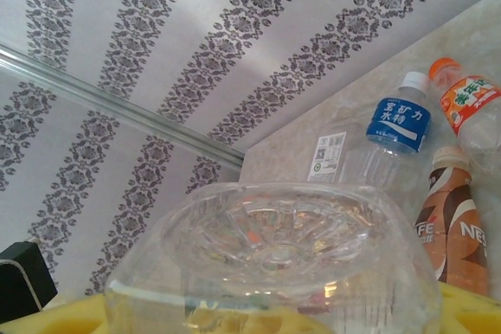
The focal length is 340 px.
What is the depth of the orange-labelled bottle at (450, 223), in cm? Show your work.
Actual span ≈ 5.2 cm
Edge pixels: (416, 231), (479, 217)
Apparent span = √((479 - 416)² + (231 - 217)²) = 65 px
Depth = focal length · actual span / apparent span = 340 · 5.2 / 65 = 27.2 cm
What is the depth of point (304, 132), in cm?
66.3
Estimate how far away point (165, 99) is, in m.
0.759
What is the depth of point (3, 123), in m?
0.666
